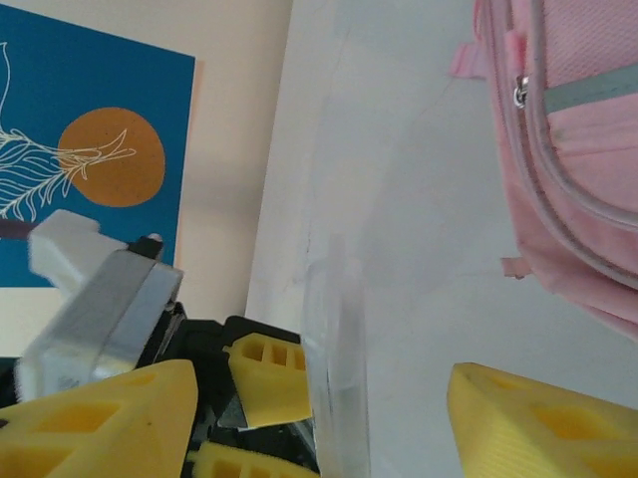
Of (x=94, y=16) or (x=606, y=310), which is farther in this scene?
(x=94, y=16)

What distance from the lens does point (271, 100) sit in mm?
734

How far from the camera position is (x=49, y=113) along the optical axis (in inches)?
23.22

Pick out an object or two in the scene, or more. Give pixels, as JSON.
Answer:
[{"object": "case", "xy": [337, 378]}]

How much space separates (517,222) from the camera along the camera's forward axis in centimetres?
19.6

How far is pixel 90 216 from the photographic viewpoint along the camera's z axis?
648 millimetres

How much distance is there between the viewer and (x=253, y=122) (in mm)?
731

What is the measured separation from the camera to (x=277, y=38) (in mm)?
712

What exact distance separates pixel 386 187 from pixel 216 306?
51.5cm

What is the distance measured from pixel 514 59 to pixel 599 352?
0.17 m

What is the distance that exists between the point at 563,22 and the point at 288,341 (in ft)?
0.57

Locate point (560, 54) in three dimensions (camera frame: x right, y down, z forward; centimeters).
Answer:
(9.4, -7.1, 14.9)

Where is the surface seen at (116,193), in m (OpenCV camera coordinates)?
(-0.339, -0.077, 0.657)

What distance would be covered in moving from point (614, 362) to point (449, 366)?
0.12 metres

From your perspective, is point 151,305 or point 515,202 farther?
point 515,202

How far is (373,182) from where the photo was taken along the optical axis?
41.5cm

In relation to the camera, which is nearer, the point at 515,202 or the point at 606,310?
the point at 606,310

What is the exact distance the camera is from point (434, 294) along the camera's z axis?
12.97 inches
